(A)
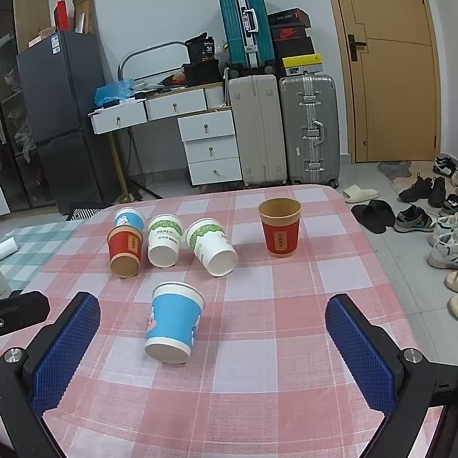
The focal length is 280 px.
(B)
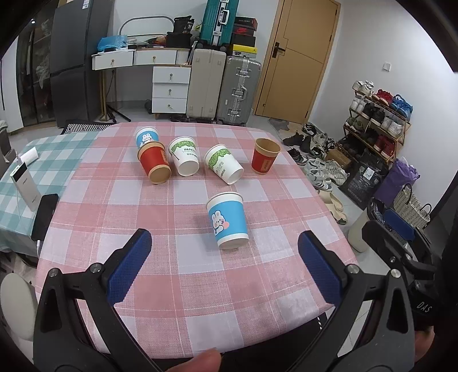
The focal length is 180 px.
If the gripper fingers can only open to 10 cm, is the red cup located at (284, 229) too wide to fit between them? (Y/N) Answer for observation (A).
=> N.
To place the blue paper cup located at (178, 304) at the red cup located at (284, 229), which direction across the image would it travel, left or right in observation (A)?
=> Right.
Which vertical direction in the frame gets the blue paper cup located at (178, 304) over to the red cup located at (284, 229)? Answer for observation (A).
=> Up.
